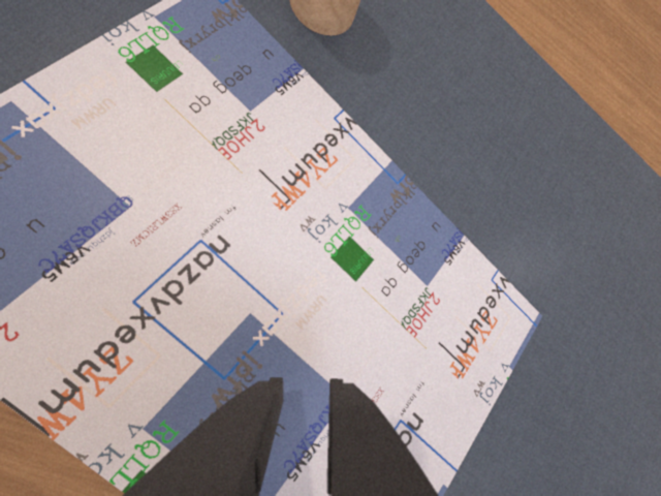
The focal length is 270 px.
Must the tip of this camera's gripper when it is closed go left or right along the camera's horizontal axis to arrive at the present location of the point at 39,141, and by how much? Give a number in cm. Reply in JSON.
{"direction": "left", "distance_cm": 12.3}

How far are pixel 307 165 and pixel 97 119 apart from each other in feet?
0.34

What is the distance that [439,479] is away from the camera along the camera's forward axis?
0.503 ft

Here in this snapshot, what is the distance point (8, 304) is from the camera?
114 mm

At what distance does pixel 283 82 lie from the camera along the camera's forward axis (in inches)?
6.29

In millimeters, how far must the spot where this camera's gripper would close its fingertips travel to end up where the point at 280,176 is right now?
107

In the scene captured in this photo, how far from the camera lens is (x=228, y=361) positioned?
0.437 ft

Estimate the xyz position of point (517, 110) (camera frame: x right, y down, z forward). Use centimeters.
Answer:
(14.2, -10.4, 20.7)

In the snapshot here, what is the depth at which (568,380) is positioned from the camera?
0.611ft

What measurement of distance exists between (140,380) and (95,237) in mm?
68

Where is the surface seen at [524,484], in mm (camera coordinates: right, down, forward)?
(118, 144, 167)

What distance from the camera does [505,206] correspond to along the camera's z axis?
192mm

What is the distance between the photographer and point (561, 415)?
18.1cm

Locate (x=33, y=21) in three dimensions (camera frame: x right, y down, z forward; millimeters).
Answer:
(-141, -108, 131)

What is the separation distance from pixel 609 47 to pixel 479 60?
6.32 inches

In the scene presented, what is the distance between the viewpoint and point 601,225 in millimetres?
215

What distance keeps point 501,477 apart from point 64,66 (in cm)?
32.2

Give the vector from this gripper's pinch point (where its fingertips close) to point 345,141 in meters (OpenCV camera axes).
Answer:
(0.019, -0.121, 0.057)

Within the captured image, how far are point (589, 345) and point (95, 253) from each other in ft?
1.01

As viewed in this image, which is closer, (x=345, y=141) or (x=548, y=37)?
(x=345, y=141)

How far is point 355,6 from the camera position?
161 millimetres

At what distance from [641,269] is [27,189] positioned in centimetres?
39.9
